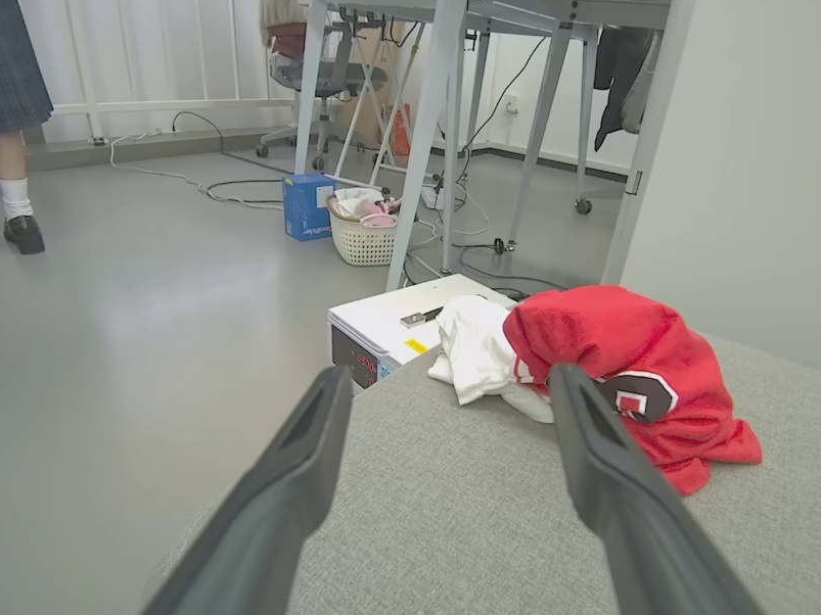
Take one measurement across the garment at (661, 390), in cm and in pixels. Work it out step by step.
Real size ≈ 18.2 cm
Endpoints: (528, 299), (760, 458)
Size in the image = sqrt((760 - 528)^2 + (458 - 299)^2) = 281 px
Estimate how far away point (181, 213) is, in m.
2.002
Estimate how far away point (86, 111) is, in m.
2.381
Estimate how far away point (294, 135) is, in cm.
299.5
